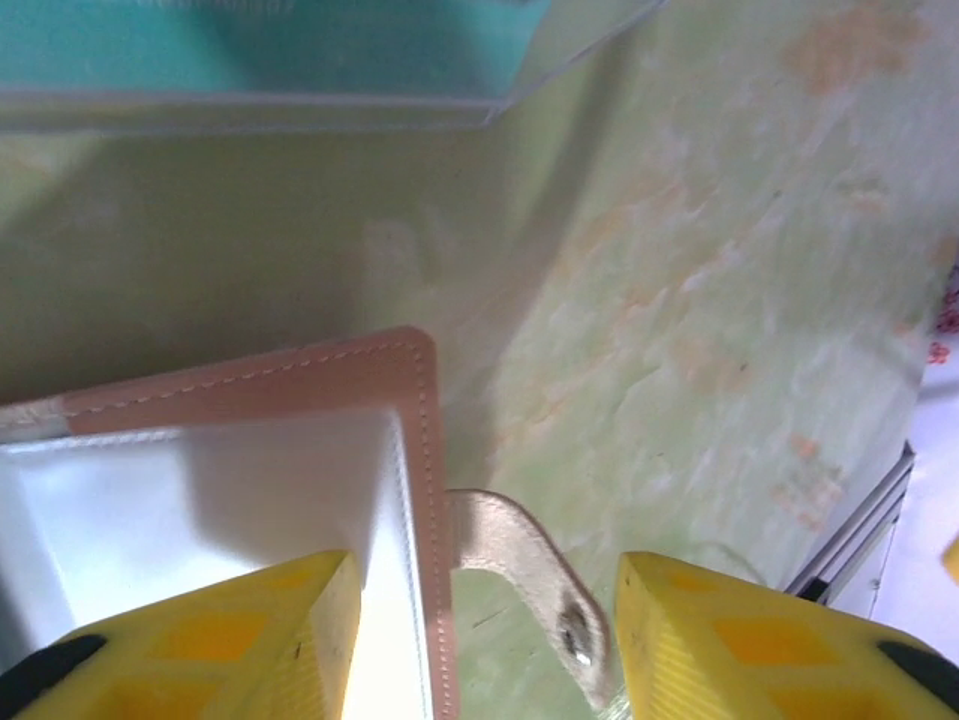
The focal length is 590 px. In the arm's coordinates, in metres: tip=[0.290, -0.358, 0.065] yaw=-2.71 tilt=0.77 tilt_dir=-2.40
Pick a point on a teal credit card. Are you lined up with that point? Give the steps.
Teal credit card: at (128, 44)
Going straight down, the gripper lands at: (392, 482)
Gap right in the picture ≈ -0.034 m
Gap up in the picture ≈ 0.073 m
Picture right, in the arm's axes = (cos(yaw), sin(yaw)) = (cos(-2.71), sin(-2.71)) = (-0.908, -0.418)
Picture up, in the arm's axes = (-sin(yaw), cos(yaw)) = (0.418, -0.908)
Move = gap right × picture right + gap up × picture up = -0.034 × (-0.908, -0.418) + 0.073 × (0.418, -0.908) = (0.061, -0.052) m
Goal = tip + move = (0.290, -0.358) + (0.061, -0.052) = (0.351, -0.410) m
Length of the move = √(0.061² + (-0.052)²) = 0.080 m
Lined up (within 0.02 m)? 0.080 ≥ 0.02, so no
